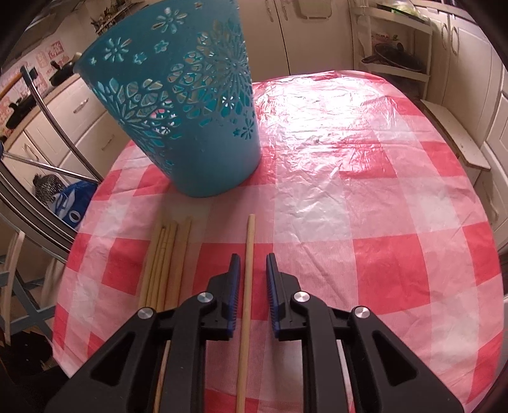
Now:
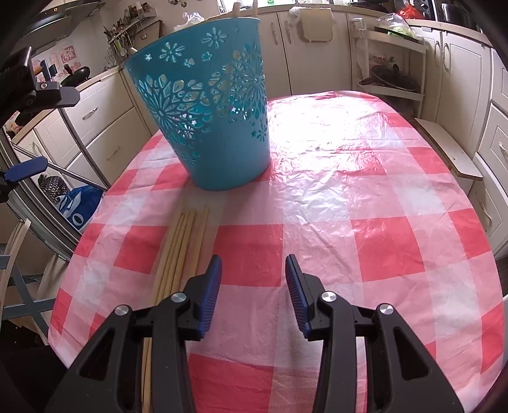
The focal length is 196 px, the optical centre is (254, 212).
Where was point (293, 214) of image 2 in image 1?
[285, 230]
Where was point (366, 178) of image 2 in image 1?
[373, 181]
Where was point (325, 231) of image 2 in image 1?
[322, 254]
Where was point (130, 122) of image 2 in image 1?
hidden
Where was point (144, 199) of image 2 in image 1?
[127, 207]
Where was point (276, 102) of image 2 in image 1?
[270, 83]
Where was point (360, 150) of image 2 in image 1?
[366, 143]
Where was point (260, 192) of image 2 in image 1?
[248, 199]
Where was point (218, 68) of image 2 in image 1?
[179, 58]
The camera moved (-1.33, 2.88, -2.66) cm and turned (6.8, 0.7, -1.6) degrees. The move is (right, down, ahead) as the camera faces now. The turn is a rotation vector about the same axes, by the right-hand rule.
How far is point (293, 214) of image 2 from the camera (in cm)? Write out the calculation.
In image 1: (285, 230)
Lens distortion: small
Without the rotation = (285, 230) rotated by (-6.8, -0.7, 1.6) degrees = (282, 255)
Disparity in y = 255 − 214 = 41 px
Pixels from centre = 255 − 212 = 43 px
Depth = (focal length × move down − pixels from centre × move ahead) ÷ disparity = (196 × 2.88 − 43 × (-2.66)) ÷ 41 = (564.48 − (-114.38)) ÷ 41 = 678.86 ÷ 41 = 16.6 cm
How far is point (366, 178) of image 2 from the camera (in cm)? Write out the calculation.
In image 1: (373, 181)
Lens distortion: too large to triangulate
Depth ≈ 17.3 cm
